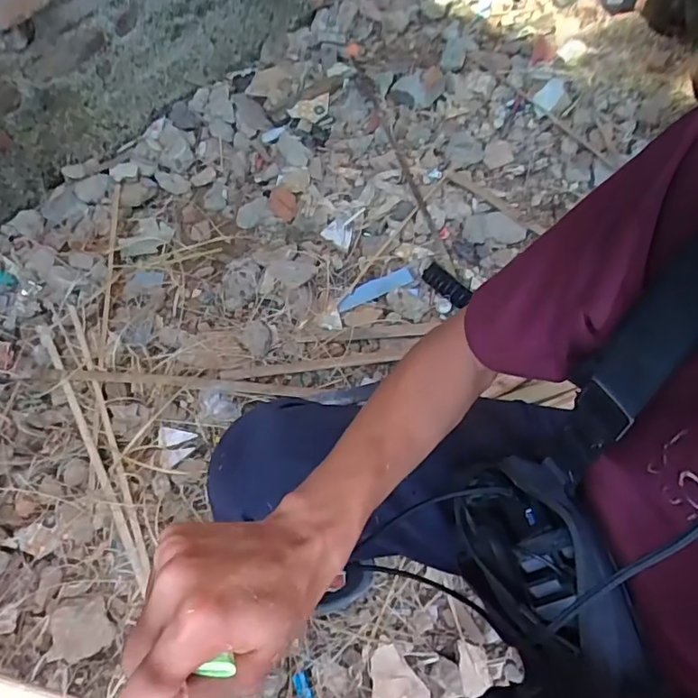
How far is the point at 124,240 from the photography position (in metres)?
1.369

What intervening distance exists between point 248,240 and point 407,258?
1.302 feet

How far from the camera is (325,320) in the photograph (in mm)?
1220

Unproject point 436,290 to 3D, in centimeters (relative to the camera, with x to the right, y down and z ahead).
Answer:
(19.6, -13.0, 122.4)

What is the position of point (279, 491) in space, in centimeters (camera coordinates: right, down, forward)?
(-6.0, 12.2, 46.6)

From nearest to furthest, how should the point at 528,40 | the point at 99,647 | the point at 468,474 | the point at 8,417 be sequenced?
the point at 468,474 < the point at 99,647 < the point at 8,417 < the point at 528,40

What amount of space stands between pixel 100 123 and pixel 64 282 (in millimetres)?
497

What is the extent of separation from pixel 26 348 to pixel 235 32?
1186mm

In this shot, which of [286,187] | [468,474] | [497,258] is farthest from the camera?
[286,187]

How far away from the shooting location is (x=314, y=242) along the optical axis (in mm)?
1338

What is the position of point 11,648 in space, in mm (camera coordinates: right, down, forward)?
(-567, 503, 919)

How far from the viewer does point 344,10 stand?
1.873 metres

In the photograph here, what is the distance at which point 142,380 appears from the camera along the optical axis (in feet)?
3.753

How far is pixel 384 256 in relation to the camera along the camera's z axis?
131.2 cm

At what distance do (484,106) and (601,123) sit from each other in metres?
0.325

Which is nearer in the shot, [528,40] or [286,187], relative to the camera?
[286,187]

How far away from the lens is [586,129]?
1.493m

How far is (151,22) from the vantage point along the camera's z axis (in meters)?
1.473

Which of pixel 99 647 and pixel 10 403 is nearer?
pixel 99 647

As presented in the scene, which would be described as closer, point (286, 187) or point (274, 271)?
point (274, 271)

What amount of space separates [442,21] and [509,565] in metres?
1.972

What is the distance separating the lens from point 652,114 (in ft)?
5.062

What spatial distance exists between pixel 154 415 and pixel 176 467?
120 mm
